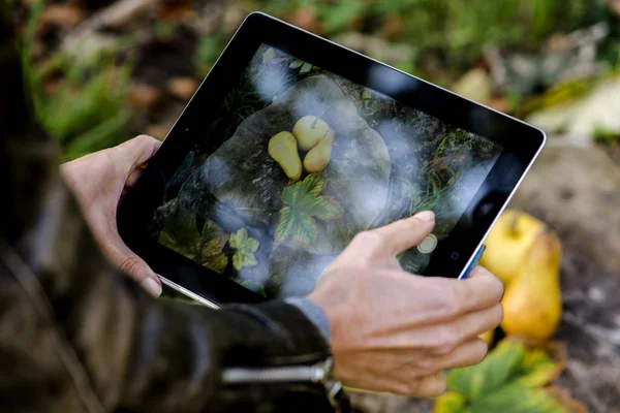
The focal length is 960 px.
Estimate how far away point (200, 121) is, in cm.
62.7
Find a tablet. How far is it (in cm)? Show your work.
Position in the image: (316, 168)
Edge pixels: (121, 205), (543, 134)
Size in the image = sqrt((543 - 121)^2 + (205 - 134)^2) = 428 px
Real size: about 27.1 cm
Depth = focal length * real size / size in the image = 960 * 27.1 / 428 = 60.8 cm
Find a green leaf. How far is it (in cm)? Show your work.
Position in the image: (488, 372)
Edge pixels: (455, 389), (524, 351)
Size in the image = sqrt((524 - 455)^2 + (389 - 351)^2) = 79 px
Real size: about 6.6 cm
Depth = focal length * real size / size in the image = 960 * 6.6 / 79 = 80.2 cm
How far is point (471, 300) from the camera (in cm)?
56.1
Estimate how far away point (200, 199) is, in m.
0.619
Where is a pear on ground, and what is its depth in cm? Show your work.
Position in the image: (535, 292)
Edge pixels: (526, 338), (549, 231)
Size in the image = sqrt((549 - 526)^2 + (338 - 231)^2) = 109 px
Real size: about 9.4 cm
Depth = focal length * real size / size in the image = 960 * 9.4 / 109 = 82.8 cm
